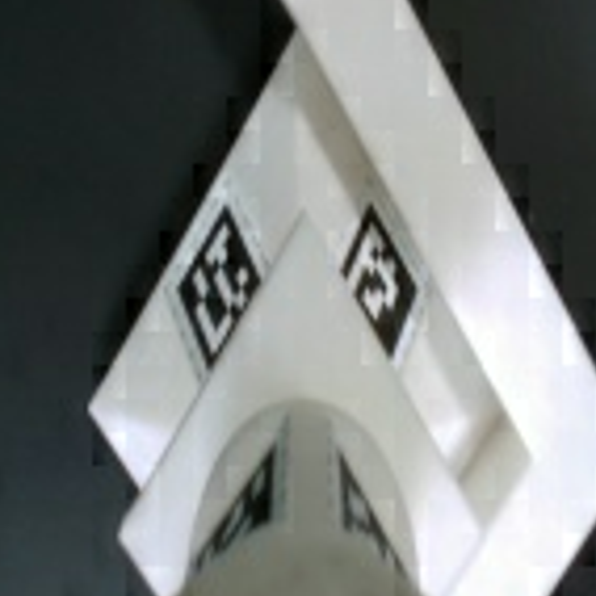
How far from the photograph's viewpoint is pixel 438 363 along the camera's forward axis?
0.189 meters

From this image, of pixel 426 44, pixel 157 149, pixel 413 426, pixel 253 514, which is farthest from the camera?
pixel 157 149

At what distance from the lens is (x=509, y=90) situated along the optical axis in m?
0.194

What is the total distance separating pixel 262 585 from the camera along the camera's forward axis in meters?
0.073

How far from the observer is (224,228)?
0.601 ft

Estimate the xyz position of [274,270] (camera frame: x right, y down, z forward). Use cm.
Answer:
(-0.5, -0.3, 13.6)

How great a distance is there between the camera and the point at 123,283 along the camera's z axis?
0.197 metres

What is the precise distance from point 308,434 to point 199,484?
0.168ft

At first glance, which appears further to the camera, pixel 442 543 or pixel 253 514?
pixel 442 543

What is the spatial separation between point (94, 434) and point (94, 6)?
71 millimetres

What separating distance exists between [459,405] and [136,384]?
9.3cm

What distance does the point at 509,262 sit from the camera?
0.551ft

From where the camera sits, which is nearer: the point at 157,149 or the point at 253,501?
the point at 253,501

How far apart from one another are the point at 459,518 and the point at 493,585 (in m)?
0.044

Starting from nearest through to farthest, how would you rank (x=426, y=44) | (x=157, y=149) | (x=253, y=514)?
(x=253, y=514)
(x=426, y=44)
(x=157, y=149)

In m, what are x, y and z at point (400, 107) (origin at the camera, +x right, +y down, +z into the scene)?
(0.025, -0.026, 0.163)

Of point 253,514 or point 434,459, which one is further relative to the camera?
point 434,459

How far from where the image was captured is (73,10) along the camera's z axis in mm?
189

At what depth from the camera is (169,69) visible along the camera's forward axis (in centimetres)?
19.1

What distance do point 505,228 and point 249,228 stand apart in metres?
0.067

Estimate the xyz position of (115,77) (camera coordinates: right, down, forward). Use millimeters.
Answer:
(-52, -35, 191)

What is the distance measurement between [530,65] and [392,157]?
56 mm

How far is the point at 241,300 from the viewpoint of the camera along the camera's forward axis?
6.99 inches
